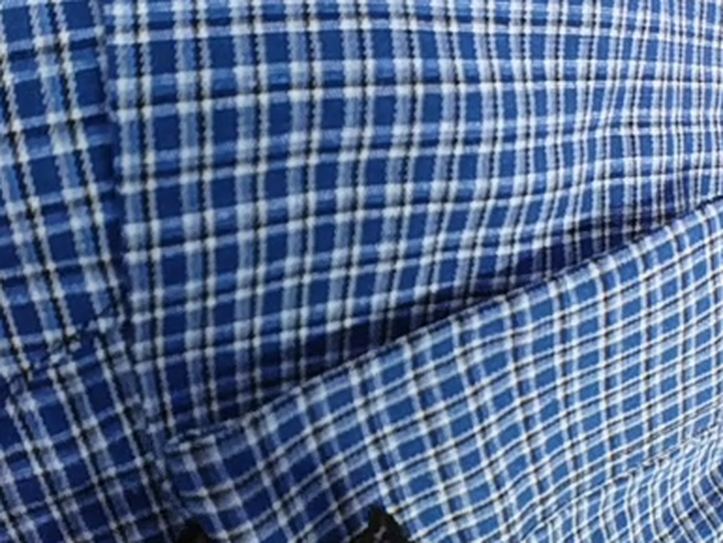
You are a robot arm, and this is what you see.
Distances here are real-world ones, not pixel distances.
> I want to know how far the point at (323, 275) is from the point at (538, 483).
58 mm
> Which is farther away in this picture, the point at (74, 483) or the point at (635, 104)?
the point at (635, 104)
> Distance of the point at (707, 25) from the lens?
112 mm
> Estimate how far from the lens the point at (588, 194) is.
107 mm
